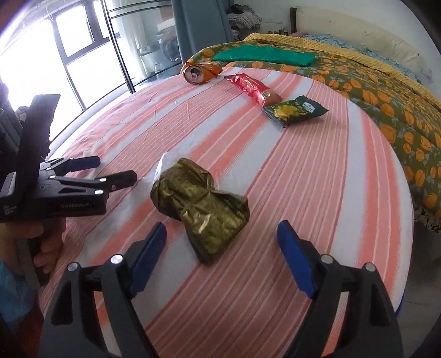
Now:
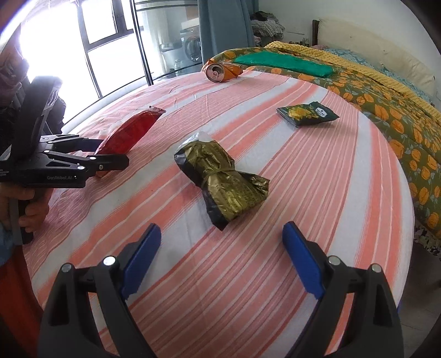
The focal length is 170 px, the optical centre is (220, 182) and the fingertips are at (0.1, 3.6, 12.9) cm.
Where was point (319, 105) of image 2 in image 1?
[305, 99]
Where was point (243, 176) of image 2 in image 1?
[221, 200]
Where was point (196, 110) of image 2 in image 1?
[177, 120]
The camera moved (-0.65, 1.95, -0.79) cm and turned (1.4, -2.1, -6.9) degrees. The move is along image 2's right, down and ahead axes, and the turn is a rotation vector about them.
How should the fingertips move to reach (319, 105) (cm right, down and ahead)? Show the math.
Match in image 1: (305, 99)
Lens distortion: too large to triangulate
Estimated depth ≈ 21.5 cm
Right of the camera ≈ 15.6 cm
Down from the camera ≈ -12.2 cm
Offset = (right, down, depth) − fingertips = (15.6, -12.2, 21.5) − (0.1, 3.6, 12.9) = (15.5, -15.8, 8.6) cm
Between the fingers? no
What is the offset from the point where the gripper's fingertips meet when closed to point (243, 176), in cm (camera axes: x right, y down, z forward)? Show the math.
Match in image 1: (221, 200)
Lens distortion: small
Corrected for the turn = (221, 200) rotated by (-1.4, 2.1, 6.9) degrees = (225, 205)
Shift in y = 205 − 176 = 29 px
Pixels from centre = 205 − 182 = 23 px
Depth = (focal length × move down − pixels from centre × move ahead) / shift = (170 × 1.95 − 23 × (-0.79)) / 29 = (331.5 − (-18.17)) / 29 = 349.67 / 29 = 12.1 cm
Right of the camera = (x − centre x) × depth / focal length = (243 − 220) × 12.1 / 170 = 1.6 cm
Down from the camera = (y − centre y) × depth / focal length = (176 − 182) × 12.1 / 170 = -0.4 cm
Offset = (right, down, depth) − fingertips = (1.6, -0.4, 12.1) − (0.1, 3.6, 12.9) = (1.5, -4.0, -0.8) cm
Between the fingers? no
